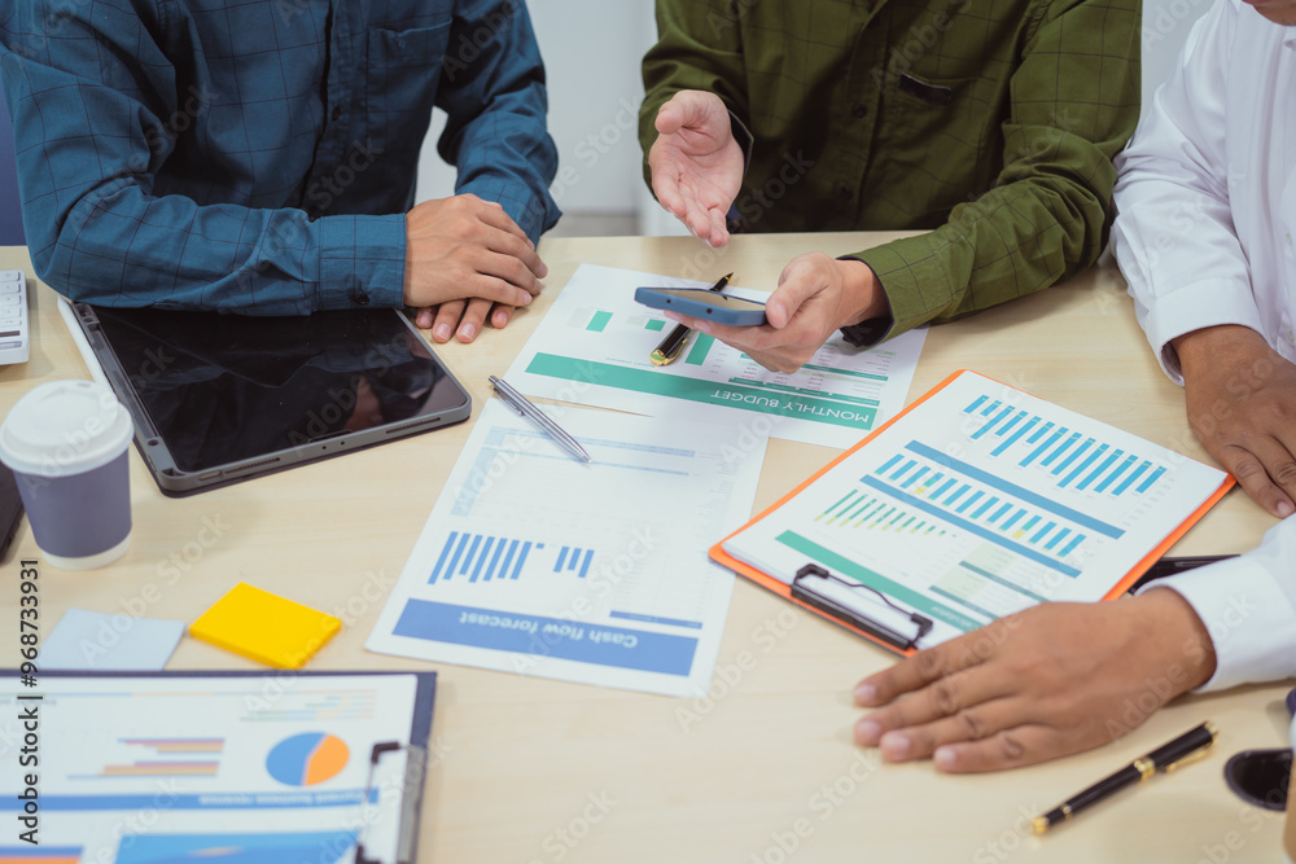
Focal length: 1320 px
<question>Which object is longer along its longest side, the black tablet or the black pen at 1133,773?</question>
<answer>the black tablet</answer>
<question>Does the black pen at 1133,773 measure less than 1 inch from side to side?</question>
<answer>yes</answer>
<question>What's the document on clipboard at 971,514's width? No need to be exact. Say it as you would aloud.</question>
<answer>seven inches</answer>
